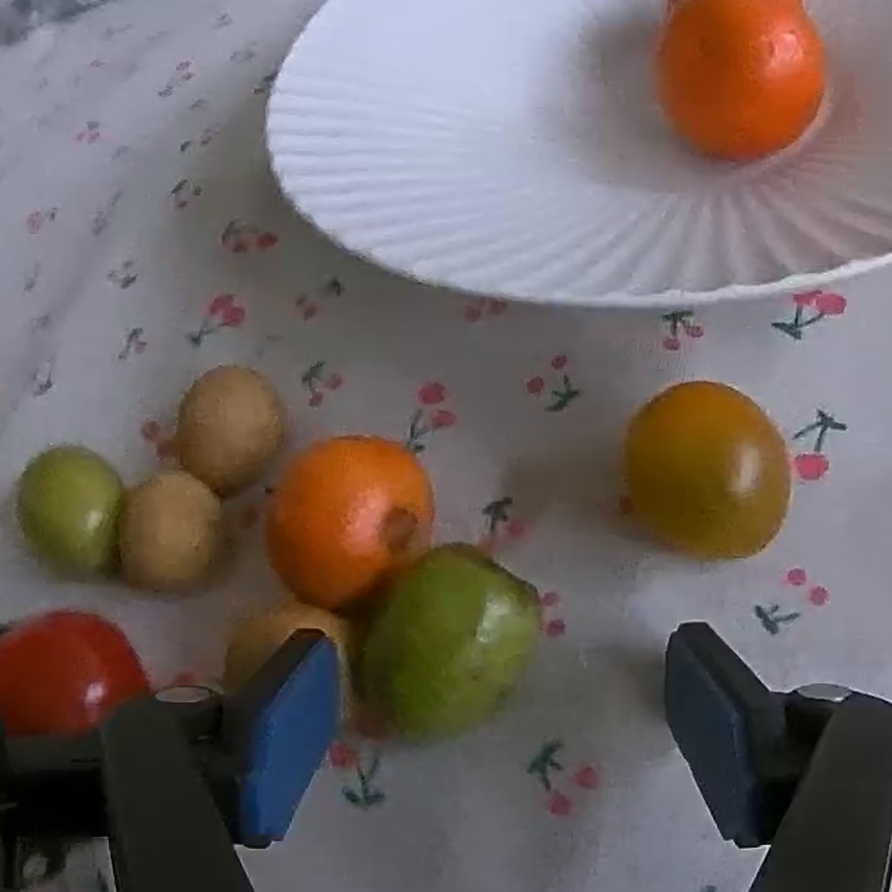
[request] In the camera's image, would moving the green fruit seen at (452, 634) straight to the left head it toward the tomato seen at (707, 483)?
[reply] No
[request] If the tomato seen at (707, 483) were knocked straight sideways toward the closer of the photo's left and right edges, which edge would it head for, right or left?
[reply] Right
